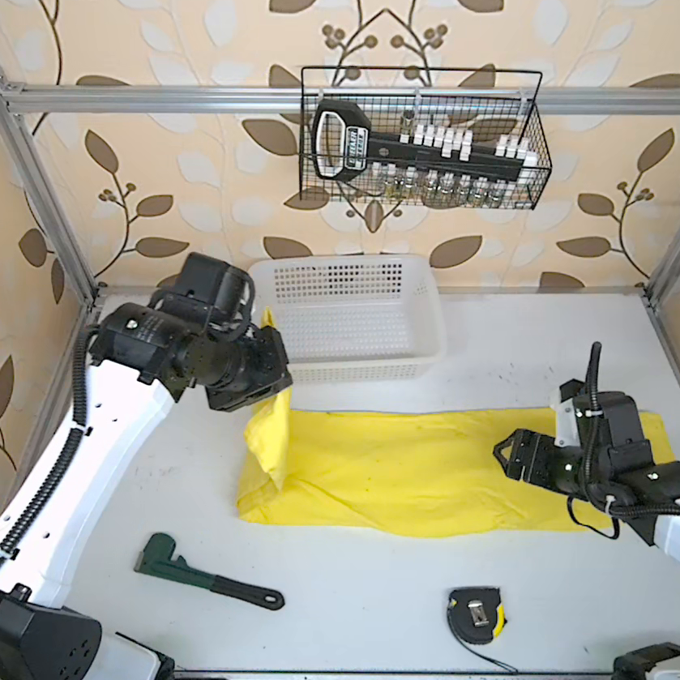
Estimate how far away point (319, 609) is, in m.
0.835
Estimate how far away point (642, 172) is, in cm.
105.3
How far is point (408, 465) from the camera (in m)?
0.957
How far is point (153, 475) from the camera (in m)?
0.980
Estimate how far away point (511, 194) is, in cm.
89.0
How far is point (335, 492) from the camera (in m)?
0.933
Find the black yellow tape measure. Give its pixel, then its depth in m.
(477, 616), 0.804 m
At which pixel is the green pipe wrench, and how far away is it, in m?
(160, 557), 0.867 m
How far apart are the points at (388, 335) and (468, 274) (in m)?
0.228
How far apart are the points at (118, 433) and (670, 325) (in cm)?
117.4
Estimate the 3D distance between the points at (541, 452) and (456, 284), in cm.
54.9
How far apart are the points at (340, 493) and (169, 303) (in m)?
0.490
